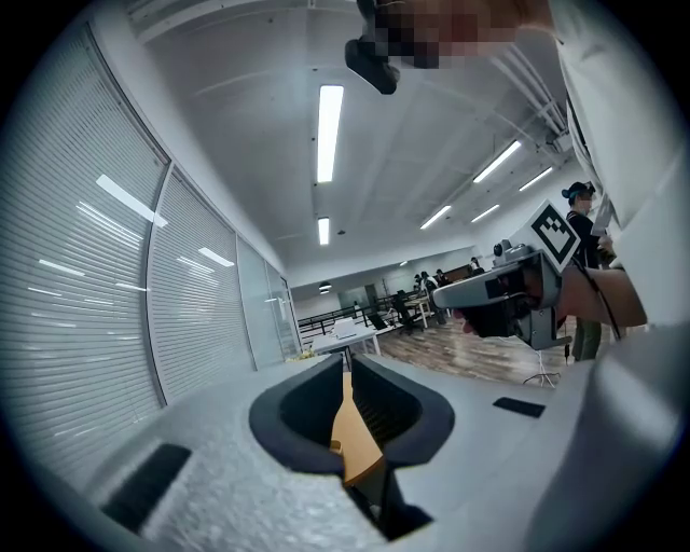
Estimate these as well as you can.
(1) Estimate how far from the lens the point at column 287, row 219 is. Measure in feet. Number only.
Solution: 12.3
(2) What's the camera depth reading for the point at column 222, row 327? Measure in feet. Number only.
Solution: 3.5
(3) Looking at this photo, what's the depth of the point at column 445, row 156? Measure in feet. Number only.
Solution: 9.1
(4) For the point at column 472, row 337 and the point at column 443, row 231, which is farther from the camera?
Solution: point at column 443, row 231
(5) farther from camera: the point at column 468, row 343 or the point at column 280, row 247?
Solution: point at column 280, row 247
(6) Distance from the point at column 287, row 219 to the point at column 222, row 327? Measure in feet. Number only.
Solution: 10.6
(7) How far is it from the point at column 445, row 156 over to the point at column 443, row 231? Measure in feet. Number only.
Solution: 10.9
